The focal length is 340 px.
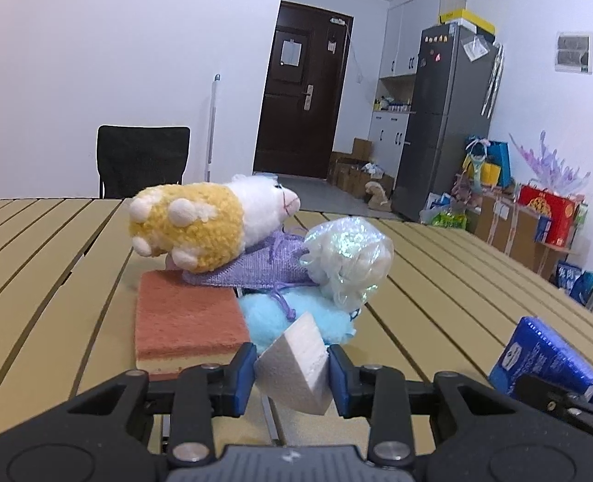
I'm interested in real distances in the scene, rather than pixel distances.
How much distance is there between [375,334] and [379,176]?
137.83 inches

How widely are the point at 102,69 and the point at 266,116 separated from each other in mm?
2575

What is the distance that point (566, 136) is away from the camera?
1.776 metres

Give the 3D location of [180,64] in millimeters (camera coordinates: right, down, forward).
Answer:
(-561, -877, 1472)

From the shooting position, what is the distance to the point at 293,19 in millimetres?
3473

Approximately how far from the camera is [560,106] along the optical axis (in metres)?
1.792

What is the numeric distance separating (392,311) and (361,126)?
13.571ft

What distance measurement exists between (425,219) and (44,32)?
9.034 ft

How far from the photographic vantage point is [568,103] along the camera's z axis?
1.715m

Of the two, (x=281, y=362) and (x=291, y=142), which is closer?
(x=281, y=362)

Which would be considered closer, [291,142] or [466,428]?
[466,428]

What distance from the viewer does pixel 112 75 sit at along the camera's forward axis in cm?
139.3

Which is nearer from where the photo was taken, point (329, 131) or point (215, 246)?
point (215, 246)

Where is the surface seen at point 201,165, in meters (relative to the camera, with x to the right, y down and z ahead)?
(-0.480, -0.386, 1.673)

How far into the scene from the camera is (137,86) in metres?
1.452

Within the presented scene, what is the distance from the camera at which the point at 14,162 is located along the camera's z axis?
1.364m

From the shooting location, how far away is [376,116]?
3.984m
